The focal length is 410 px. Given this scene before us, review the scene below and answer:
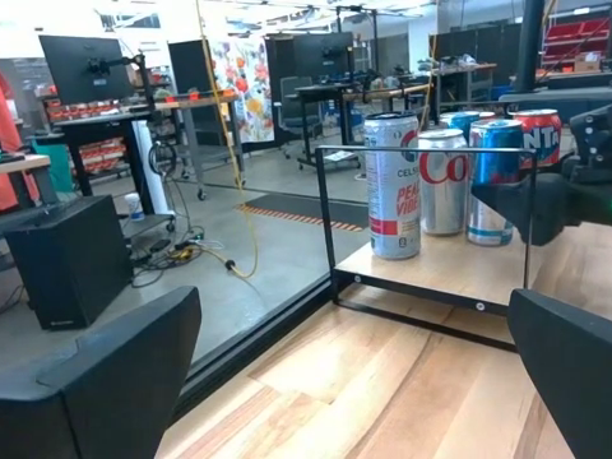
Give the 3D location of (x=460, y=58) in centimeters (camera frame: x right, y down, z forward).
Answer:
(154.5, -170.7, 406.3)

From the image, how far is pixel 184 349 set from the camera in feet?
0.314

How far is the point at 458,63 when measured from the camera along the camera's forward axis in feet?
13.256

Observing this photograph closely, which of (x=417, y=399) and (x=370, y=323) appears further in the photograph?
(x=370, y=323)

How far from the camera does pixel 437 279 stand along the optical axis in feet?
1.314

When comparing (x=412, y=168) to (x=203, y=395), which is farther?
(x=412, y=168)

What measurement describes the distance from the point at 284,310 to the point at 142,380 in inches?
14.44

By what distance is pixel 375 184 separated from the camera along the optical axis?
0.450 m

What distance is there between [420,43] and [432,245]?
4.293 meters

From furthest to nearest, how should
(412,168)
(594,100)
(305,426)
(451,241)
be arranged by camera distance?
1. (594,100)
2. (451,241)
3. (412,168)
4. (305,426)

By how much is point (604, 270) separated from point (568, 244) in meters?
0.084

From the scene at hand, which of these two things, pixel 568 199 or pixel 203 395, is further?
pixel 568 199

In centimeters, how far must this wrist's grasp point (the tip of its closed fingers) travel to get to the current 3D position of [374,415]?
23.0

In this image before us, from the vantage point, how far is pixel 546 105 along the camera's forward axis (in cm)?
81.2

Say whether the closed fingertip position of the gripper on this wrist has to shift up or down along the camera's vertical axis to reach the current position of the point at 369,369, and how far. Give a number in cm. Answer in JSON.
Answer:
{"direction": "down", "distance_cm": 10.0}

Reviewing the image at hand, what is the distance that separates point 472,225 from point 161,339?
0.455 m

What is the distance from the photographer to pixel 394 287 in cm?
41.3

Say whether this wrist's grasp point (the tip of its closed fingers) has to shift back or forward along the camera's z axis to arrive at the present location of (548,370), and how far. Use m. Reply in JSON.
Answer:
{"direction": "back", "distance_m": 0.020}

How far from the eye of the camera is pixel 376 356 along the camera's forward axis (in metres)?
0.367

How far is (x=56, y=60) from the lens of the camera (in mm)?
2008

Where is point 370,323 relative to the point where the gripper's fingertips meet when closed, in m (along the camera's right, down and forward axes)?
(0.052, 0.075, 0.308)

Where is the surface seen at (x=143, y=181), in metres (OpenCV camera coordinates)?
(-1.095, -0.321, 2.817)

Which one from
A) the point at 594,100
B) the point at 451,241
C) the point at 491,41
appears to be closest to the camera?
the point at 451,241

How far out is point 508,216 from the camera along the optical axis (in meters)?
0.400

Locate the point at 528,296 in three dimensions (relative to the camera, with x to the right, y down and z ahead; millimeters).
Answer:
(54, 16, 98)

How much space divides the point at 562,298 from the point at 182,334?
436 millimetres

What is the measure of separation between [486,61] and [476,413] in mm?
4464
